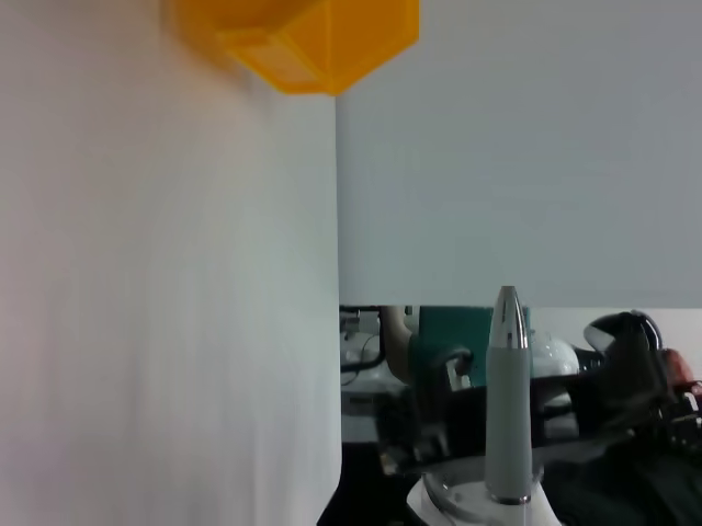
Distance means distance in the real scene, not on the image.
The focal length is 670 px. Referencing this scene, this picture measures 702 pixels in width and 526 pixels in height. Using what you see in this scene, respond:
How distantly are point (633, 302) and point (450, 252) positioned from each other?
20.4cm

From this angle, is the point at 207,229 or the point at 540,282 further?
the point at 540,282

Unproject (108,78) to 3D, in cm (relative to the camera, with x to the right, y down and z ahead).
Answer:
(-10.4, -8.3, 29.9)

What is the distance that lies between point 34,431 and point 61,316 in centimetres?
4.4

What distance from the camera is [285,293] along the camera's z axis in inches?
22.15

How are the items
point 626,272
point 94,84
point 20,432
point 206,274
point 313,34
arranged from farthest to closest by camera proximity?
point 626,272
point 313,34
point 206,274
point 94,84
point 20,432

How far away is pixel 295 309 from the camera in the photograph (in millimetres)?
592

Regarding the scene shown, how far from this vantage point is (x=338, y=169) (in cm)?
79.1

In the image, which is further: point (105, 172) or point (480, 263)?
point (480, 263)

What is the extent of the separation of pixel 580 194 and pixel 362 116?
0.851 feet

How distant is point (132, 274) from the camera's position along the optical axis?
316 mm

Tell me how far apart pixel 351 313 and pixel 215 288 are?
2.104 meters

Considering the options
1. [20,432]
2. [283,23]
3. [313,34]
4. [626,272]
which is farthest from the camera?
[626,272]

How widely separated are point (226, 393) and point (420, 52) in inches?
19.26

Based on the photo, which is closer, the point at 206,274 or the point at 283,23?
the point at 283,23

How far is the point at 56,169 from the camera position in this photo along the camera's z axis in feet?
0.859

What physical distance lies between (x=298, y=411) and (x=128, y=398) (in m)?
0.296

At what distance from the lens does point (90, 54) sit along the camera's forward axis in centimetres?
28.6

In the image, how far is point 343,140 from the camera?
786mm

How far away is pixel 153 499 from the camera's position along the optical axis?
0.335 meters

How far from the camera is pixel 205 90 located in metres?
0.404

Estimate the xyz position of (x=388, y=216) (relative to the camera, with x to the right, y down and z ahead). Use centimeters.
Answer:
(5.3, -5.8, 78.2)

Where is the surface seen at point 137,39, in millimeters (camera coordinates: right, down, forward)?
(-99, -109, 325)
